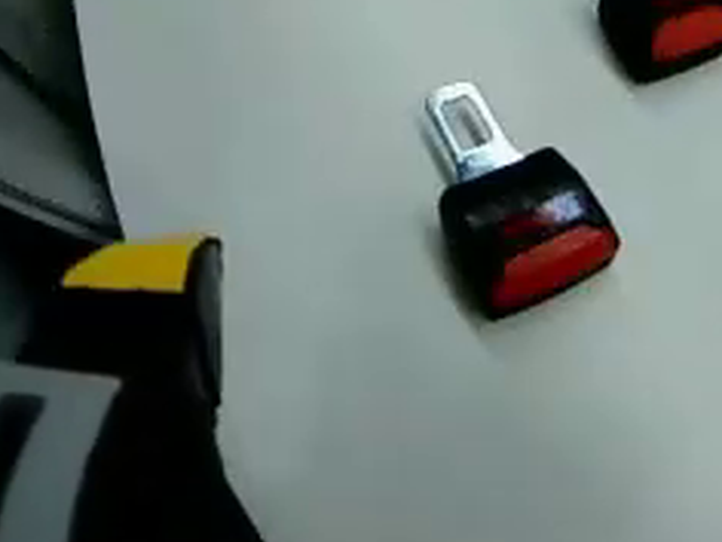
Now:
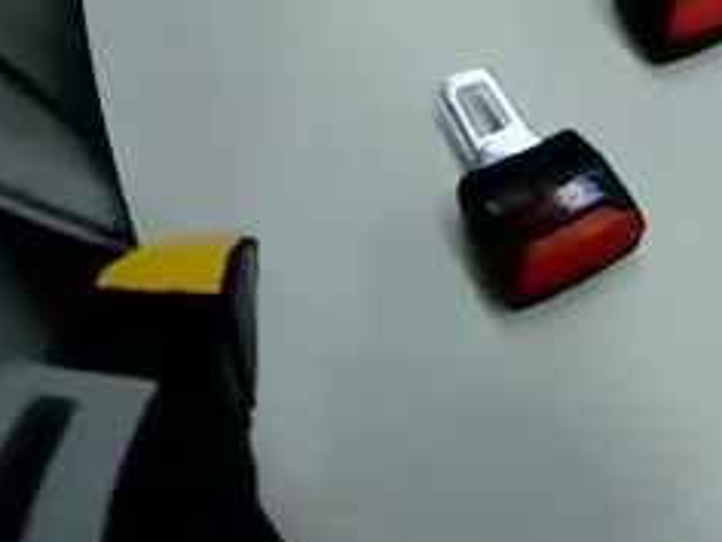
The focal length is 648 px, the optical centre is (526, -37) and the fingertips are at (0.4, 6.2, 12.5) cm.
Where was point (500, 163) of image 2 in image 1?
[481, 178]
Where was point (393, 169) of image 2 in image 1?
[374, 179]
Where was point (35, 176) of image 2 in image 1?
[25, 169]
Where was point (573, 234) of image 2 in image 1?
[551, 250]
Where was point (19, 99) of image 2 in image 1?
[12, 89]
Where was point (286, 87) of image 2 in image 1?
[275, 104]
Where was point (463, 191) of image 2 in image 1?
[444, 203]
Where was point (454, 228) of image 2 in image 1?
[434, 239]
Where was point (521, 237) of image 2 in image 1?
[500, 251]
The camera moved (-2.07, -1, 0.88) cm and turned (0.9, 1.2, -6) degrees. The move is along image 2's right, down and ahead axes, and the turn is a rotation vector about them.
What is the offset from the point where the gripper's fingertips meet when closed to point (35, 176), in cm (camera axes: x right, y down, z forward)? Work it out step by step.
Same point in image 1: (25, 169)
Lens distortion: too large to triangulate
Depth ≈ 17.4 cm
Right of the camera ≈ -17.7 cm
Down from the camera ≈ 7.6 cm
Offset = (right, down, depth) - fingertips = (-17.7, 7.6, 17.4) - (0.4, 6.2, 12.5) = (-18.1, 1.4, 4.9) cm
Would closing now pinch that exact spot? no
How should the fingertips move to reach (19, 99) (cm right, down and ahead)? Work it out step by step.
Same point in image 1: (12, 89)
Lens distortion: too large to triangulate
Depth ≈ 20.3 cm
Right of the camera ≈ -20.9 cm
Down from the camera ≈ 5.6 cm
Offset = (right, down, depth) - fingertips = (-20.9, 5.6, 20.3) - (0.4, 6.2, 12.5) = (-21.3, -0.6, 7.8) cm
Would closing now pinch that exact spot? no
